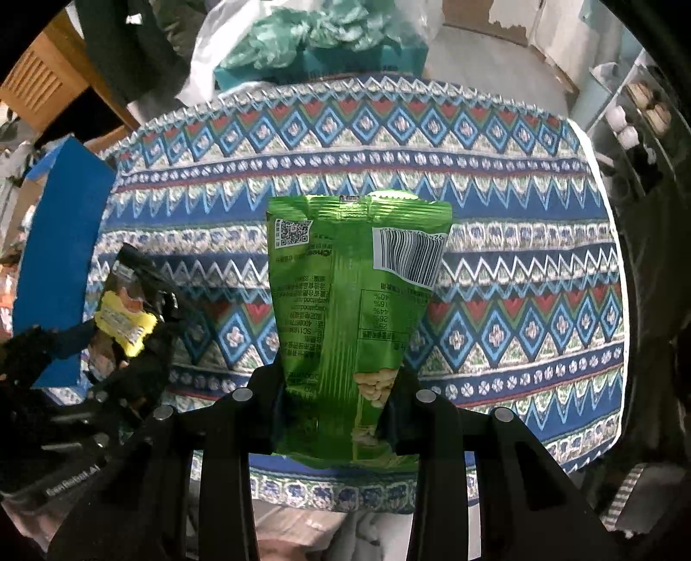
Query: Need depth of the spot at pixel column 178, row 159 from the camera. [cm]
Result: 25.8 centimeters
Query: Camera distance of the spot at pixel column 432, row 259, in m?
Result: 0.090 meters
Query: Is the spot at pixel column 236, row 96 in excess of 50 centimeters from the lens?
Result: No
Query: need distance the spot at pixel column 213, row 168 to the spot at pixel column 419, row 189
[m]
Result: 0.217 meters
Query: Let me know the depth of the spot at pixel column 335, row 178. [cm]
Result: 24.0 centimeters
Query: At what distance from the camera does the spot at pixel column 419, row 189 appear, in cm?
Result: 23.2 centimeters
